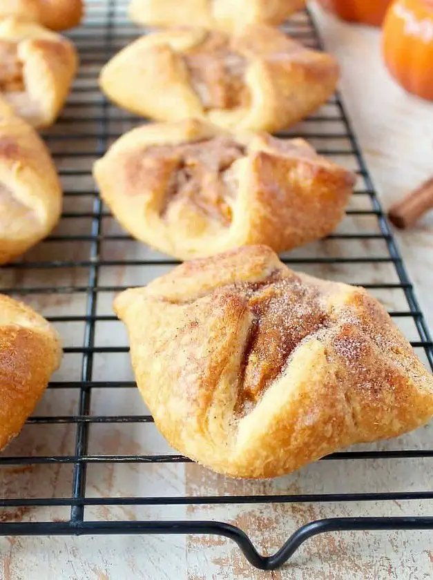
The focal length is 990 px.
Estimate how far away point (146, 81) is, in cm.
42.9
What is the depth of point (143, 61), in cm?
43.4
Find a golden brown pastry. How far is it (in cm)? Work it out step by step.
Position in the image: (220, 188)
Edges: (96, 179), (347, 198)
Apparent size = √((347 − 96)² + (198 − 179)²) = 252 px
Actual size ≈ 9.5 cm
Distance = focal length × actual size / apparent size = 990 × 9.5 / 252 = 37.3 cm
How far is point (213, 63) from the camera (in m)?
0.430
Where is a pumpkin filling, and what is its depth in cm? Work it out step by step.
Position in the image: (275, 332)
Edges: (240, 413), (298, 278)
Apparent size = √((298 − 240)² + (413 − 278)²) = 147 px
Actual size ≈ 4.6 cm
Distance = focal length × actual size / apparent size = 990 × 4.6 / 147 = 31.0 cm
